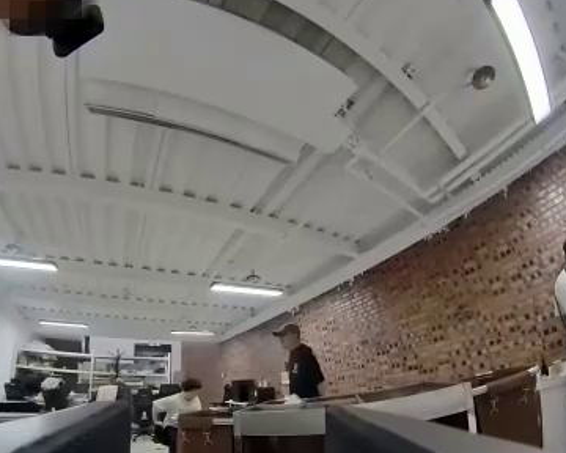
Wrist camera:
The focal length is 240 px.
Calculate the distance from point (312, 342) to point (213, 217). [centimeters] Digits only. 281
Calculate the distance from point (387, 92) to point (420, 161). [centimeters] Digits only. 93
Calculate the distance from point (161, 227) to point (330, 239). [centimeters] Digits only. 221
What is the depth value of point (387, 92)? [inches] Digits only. 72
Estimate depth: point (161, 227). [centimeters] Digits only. 254
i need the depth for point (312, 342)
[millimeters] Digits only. 3789
